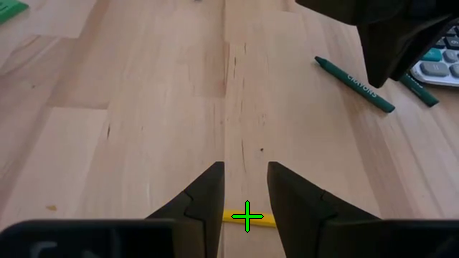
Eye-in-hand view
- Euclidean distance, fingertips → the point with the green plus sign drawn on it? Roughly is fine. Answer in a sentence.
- The fingertips are 2 in from the point with the green plus sign drawn on it.
